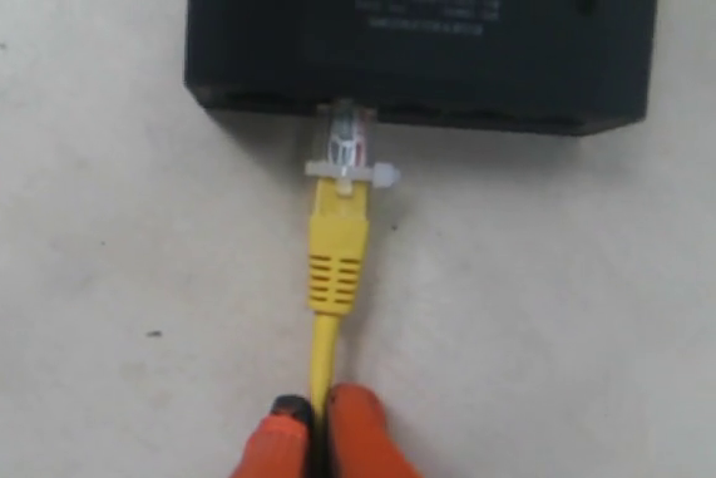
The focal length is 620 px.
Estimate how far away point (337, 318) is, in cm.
11.9
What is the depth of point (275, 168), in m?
0.131
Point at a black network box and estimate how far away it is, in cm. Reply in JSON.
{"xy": [519, 65], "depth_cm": 11.0}
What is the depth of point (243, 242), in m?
0.132
